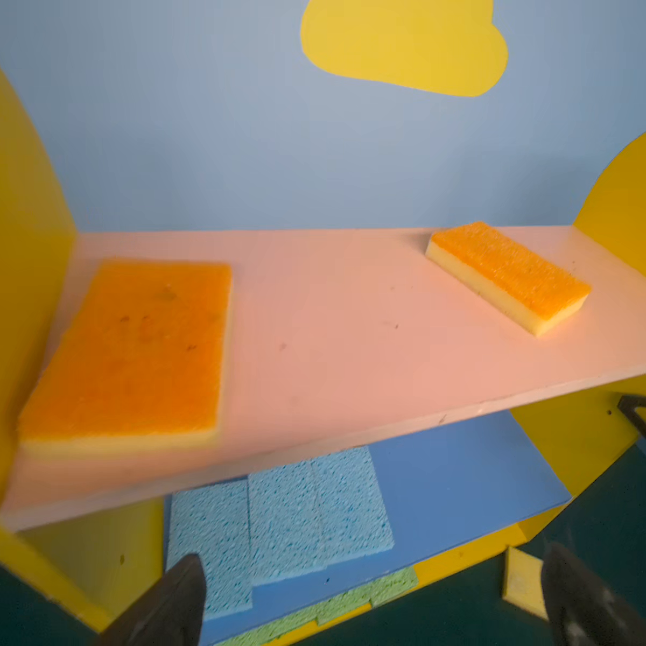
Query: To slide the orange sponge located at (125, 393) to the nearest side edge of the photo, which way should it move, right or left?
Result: Left.
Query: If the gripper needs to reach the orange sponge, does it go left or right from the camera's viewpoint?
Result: Left.
